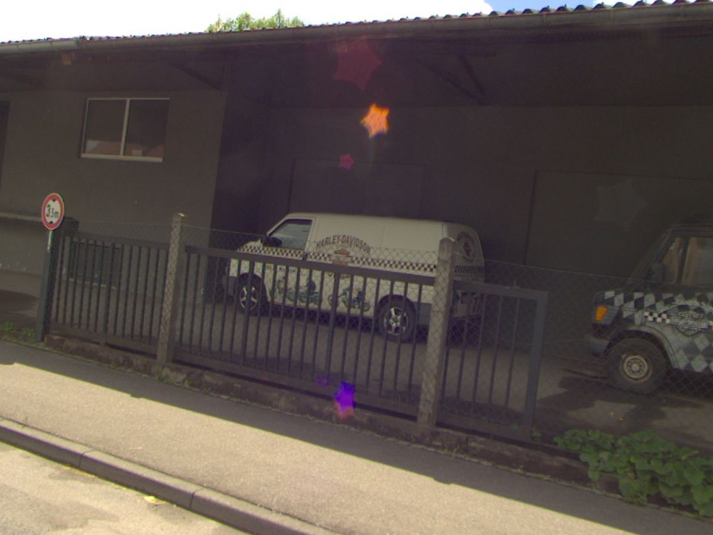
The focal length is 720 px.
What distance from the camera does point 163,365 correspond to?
7504 mm

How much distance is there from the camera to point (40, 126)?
53.7ft

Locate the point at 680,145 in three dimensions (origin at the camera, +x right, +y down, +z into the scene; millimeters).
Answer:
(4994, -1818, 11258)

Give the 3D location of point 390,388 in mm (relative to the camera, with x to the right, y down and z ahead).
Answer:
(356, 1241, 7653)

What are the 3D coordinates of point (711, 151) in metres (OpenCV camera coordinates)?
(5.37, -1.69, 11.03)

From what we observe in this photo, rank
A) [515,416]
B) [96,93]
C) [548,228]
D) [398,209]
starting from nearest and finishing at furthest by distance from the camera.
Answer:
[515,416]
[548,228]
[398,209]
[96,93]

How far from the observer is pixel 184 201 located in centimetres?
1409

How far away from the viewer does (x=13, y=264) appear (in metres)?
16.6

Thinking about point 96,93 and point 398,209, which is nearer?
point 398,209

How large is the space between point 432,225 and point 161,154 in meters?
6.47

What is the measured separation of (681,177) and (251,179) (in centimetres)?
795

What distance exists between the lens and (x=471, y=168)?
507 inches

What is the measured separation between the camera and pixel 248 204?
47.9 feet

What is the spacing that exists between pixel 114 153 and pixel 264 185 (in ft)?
11.0

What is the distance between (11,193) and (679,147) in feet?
47.0

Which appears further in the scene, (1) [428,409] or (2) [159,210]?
(2) [159,210]

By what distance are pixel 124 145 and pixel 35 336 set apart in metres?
7.18

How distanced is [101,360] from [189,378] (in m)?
1.30

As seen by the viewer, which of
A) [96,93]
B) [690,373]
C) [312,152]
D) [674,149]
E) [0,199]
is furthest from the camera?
[0,199]

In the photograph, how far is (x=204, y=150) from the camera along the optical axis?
13.9 metres

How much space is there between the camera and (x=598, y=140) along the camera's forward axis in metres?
11.8

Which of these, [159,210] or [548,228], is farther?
[159,210]

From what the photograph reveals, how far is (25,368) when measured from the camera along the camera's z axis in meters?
7.26
